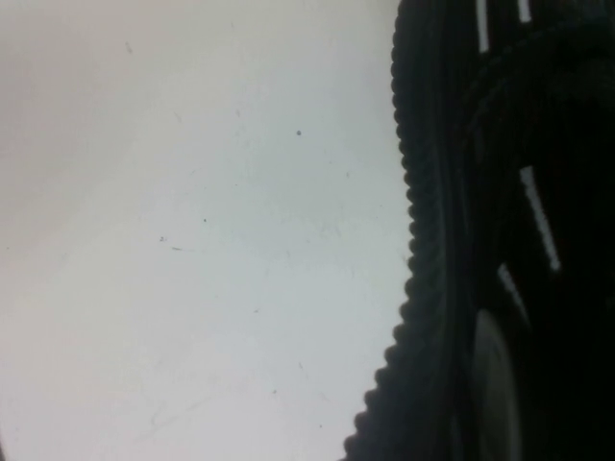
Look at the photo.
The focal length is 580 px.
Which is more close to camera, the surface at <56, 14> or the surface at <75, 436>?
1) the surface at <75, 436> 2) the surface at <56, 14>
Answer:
1) the surface at <75, 436>
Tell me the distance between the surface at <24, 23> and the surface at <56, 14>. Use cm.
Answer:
2.2 centimeters.
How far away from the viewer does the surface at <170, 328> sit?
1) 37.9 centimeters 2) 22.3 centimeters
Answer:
1) 37.9 centimeters
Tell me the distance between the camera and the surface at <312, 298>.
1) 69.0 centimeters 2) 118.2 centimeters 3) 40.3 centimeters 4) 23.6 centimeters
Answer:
3) 40.3 centimeters
